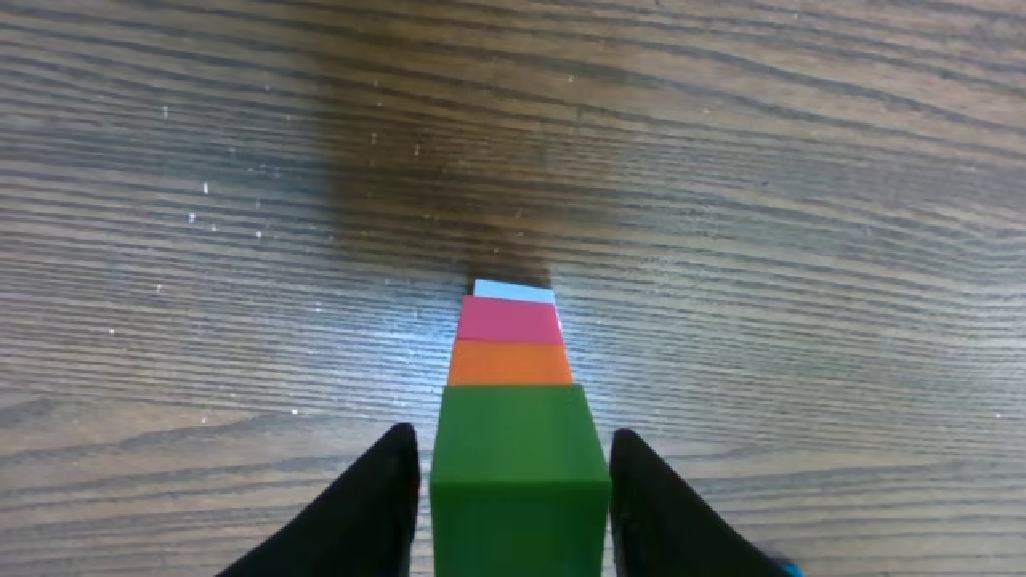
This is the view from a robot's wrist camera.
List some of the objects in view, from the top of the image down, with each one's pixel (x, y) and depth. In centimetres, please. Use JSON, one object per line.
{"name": "light blue block", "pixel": [483, 287], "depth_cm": 16.7}
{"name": "pink block", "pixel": [489, 319], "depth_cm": 13.8}
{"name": "orange block", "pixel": [472, 363], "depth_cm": 11.4}

